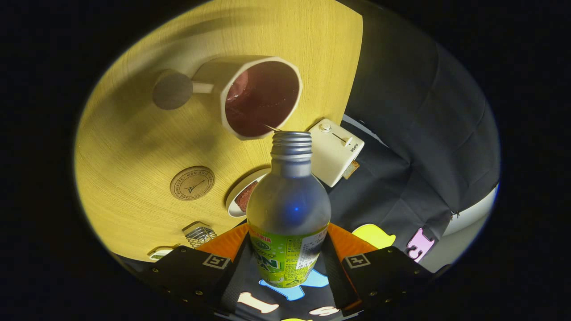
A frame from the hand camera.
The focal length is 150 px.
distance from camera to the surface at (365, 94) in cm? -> 59.0cm.
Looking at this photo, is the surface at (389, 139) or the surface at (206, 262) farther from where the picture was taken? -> The surface at (389, 139).
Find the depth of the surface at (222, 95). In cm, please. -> 6.5cm.
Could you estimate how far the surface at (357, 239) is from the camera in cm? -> 9.5cm.
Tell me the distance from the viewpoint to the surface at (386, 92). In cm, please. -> 48.9cm.
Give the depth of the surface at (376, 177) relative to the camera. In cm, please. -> 68.7cm.
